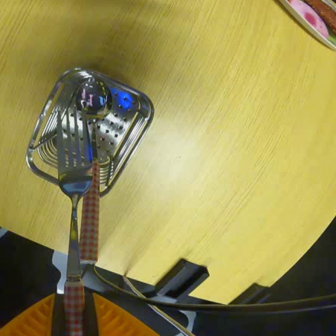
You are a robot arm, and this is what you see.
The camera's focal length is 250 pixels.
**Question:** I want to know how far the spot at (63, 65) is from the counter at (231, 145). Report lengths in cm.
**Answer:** 21.2cm

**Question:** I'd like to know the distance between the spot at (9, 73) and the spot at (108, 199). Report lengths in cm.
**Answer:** 21.0cm

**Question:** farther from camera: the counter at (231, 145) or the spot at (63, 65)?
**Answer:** the counter at (231, 145)

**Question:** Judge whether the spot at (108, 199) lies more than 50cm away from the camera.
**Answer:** no

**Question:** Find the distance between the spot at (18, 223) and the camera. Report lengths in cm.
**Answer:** 28.6cm

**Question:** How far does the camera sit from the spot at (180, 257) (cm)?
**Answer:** 33.8cm

